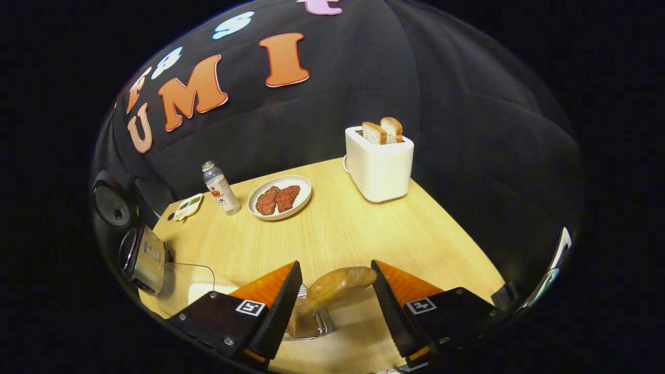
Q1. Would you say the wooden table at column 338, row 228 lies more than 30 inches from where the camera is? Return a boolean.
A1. False

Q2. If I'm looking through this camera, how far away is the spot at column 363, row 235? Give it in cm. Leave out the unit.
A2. 33.7

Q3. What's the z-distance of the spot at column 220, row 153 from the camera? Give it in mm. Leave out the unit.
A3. 570

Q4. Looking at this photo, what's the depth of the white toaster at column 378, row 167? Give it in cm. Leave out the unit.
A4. 33.5

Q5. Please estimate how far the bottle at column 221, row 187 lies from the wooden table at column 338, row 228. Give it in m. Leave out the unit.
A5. 0.354

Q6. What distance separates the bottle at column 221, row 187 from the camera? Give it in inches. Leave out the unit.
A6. 15.9

